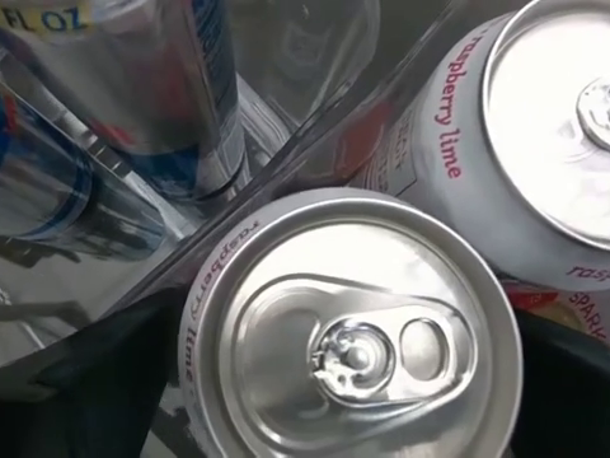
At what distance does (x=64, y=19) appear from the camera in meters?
0.066

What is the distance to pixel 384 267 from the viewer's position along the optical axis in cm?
8.0

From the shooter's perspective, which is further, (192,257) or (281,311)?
(192,257)

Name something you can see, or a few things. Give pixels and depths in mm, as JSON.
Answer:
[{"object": "raspberry-lime can", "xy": [350, 337], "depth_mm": 74}]

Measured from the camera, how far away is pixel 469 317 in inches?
3.09

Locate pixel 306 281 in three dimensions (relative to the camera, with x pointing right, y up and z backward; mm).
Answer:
(0, -10, -78)

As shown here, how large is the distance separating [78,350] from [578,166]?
0.323 feet

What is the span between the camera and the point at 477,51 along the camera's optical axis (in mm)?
89

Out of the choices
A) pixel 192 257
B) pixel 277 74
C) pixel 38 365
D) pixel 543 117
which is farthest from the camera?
pixel 277 74

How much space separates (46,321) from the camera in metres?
0.185

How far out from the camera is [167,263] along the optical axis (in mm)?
194

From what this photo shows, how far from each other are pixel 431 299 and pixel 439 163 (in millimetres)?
30

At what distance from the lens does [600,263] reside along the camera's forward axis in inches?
3.22

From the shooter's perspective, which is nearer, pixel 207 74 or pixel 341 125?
pixel 207 74

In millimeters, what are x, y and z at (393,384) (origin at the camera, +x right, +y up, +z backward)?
(15, -27, -72)

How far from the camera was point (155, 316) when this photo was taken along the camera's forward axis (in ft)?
0.284

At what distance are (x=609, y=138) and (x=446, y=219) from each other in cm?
3.3
